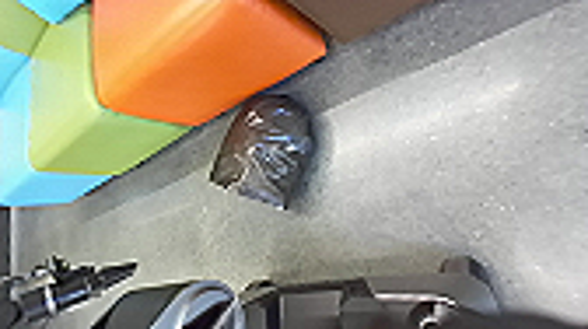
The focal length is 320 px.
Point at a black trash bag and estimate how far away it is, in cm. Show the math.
Position in the image: (264, 155)
Endpoints: (246, 193), (293, 99)
Span in the image = sqrt((293 - 246)**2 + (193 - 99)**2) = 105 px
Physical span ~ 29.5 cm
Depth = focal length * physical span / span in the image = 320 * 29.5 / 105 = 89.9 cm
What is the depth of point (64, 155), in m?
1.120
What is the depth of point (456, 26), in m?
0.764
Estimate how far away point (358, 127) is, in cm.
89.4
